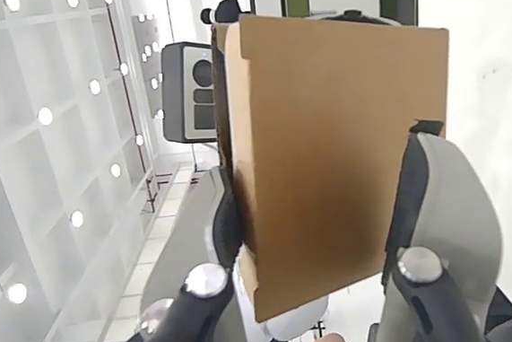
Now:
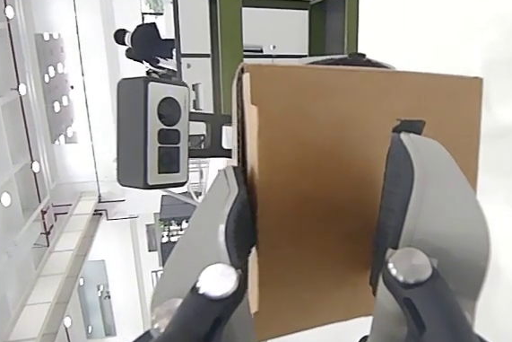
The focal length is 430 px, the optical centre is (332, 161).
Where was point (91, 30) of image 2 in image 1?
[180, 9]
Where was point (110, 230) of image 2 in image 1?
hidden
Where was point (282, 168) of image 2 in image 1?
moved
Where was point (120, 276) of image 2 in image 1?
hidden
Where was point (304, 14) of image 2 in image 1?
out of view
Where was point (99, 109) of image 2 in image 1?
hidden
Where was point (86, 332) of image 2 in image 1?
hidden
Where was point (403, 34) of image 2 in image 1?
out of view
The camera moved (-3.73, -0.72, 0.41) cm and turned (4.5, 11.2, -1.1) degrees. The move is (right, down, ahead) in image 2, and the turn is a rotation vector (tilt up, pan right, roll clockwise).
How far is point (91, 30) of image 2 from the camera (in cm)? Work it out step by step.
Match in image 1: (180, 9)
Lens distortion: small
With the camera's turn undone = (180, 9) rotated by (-4.5, -11.2, 1.1) degrees = (86, 30)
Shift in x = 86 - 91 = -5 px, too small to triangulate
Estimated depth ≈ 569.1 cm
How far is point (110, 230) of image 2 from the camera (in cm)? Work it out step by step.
Match in image 1: hidden, so can't triangulate
Estimated depth ≈ 589.1 cm
